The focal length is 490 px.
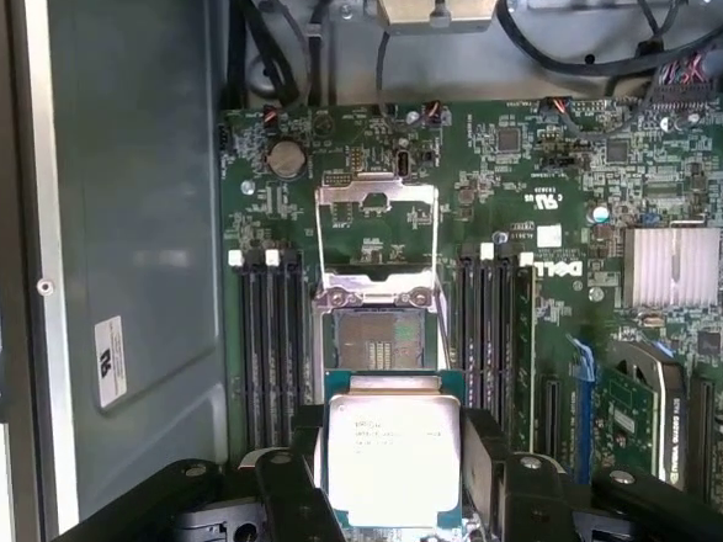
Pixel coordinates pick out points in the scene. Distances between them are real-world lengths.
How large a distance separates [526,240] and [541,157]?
46 millimetres

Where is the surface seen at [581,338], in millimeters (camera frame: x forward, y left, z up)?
(273, -123, -38)

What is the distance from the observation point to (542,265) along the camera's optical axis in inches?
10.66

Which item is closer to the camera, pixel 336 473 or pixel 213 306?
pixel 336 473

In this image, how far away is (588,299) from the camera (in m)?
0.271

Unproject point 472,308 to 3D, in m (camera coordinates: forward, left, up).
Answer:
(0.272, -0.062, -0.021)

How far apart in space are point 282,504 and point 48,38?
0.429 feet

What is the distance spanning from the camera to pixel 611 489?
0.103m

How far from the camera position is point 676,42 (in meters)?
0.266

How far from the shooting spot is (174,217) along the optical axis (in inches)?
8.84

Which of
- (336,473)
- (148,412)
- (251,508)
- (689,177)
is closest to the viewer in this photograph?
(251,508)

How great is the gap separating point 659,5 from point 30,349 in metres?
0.331

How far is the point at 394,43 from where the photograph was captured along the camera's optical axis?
281 millimetres

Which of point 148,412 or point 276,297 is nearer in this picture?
point 148,412

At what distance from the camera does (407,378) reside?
157 mm

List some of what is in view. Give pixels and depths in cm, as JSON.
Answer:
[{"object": "finned silver heat sink", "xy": [671, 269], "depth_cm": 25.6}]

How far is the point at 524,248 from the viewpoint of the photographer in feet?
0.889

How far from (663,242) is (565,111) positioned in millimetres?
86
